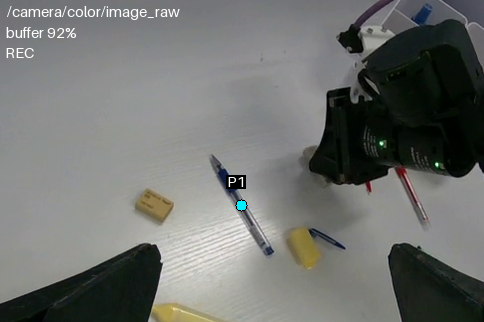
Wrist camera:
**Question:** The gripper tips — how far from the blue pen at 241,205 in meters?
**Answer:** 0.292

